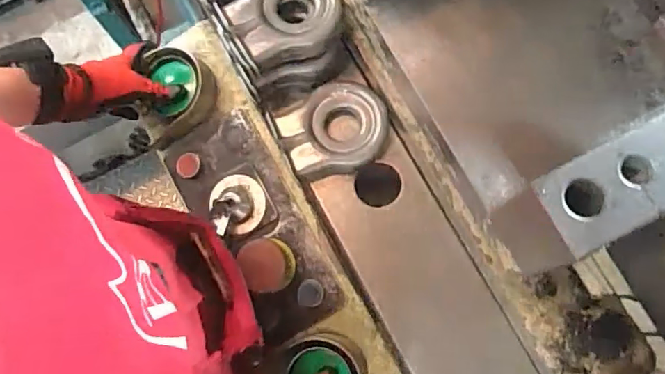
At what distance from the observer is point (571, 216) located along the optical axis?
35.1 centimetres

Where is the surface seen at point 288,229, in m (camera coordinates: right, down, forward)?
(-0.049, 0.047, 0.594)

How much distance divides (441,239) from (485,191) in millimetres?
129

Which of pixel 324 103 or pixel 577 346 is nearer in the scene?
pixel 577 346

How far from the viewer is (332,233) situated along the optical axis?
58.2 centimetres

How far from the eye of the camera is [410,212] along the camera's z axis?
584 mm

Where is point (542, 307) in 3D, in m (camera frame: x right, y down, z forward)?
(0.203, 0.117, 0.521)

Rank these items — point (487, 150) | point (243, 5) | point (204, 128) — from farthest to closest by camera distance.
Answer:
1. point (204, 128)
2. point (243, 5)
3. point (487, 150)

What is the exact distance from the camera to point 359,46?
58.3 centimetres

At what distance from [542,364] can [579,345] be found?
4.0 cm

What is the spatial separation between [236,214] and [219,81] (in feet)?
0.523

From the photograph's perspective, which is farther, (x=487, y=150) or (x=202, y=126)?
(x=202, y=126)

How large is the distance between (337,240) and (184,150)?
0.213 metres

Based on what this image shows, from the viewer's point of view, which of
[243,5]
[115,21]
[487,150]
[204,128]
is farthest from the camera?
[115,21]

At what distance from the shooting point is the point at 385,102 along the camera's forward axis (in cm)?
58.5

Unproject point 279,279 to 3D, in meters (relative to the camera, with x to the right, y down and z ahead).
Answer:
(-0.056, 0.099, 0.573)

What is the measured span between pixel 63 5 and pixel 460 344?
0.979m

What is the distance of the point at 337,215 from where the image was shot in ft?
1.926

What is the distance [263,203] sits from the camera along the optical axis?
607mm

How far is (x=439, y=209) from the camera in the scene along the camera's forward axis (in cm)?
57.8

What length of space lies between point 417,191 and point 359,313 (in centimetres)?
14.4

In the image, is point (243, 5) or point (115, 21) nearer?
point (243, 5)

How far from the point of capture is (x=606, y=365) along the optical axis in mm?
509
